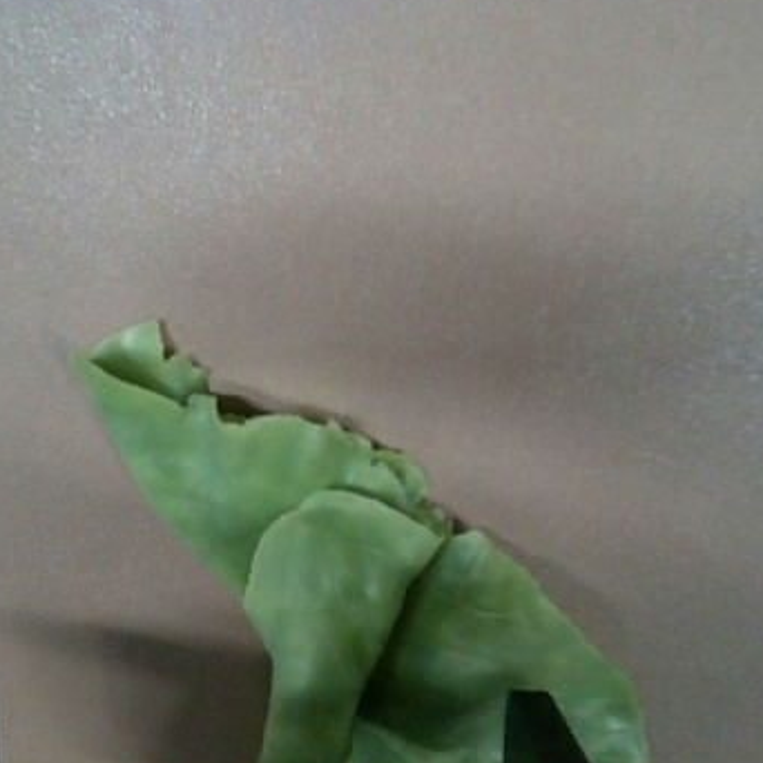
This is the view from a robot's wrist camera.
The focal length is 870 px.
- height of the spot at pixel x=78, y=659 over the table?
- 0.0 cm.
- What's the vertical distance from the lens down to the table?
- 15.2 cm.
